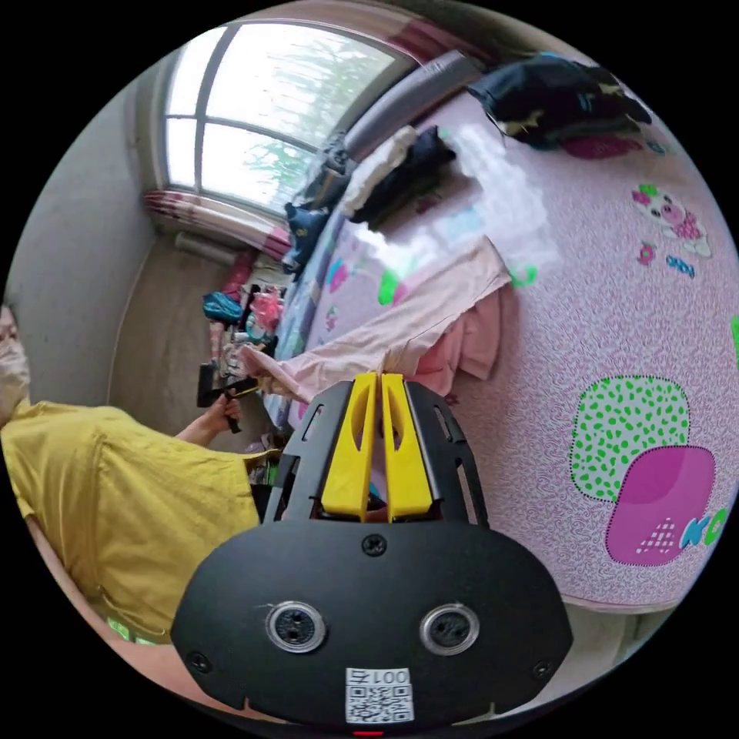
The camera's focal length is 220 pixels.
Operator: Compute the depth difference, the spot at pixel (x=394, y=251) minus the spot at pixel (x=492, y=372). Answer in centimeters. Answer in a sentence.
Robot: It's 26.6 cm deeper.
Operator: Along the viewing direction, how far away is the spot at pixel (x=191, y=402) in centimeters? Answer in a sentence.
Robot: The camera is 237.8 cm from the spot at pixel (x=191, y=402).
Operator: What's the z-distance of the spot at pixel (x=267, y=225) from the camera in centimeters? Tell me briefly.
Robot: Around 196.4 cm.
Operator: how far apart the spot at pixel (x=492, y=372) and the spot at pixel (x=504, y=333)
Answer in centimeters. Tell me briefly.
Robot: Roughly 5.7 cm in a straight line.
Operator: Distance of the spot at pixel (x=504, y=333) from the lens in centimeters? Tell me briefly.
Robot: Looks like 26.5 cm.
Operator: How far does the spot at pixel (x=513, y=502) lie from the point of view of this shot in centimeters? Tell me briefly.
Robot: 20.9 cm or so.
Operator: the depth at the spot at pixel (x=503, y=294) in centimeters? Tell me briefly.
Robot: Maybe 27.3 cm.
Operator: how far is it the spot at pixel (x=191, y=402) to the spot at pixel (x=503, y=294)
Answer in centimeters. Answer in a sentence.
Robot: It comes to 344.3 cm.
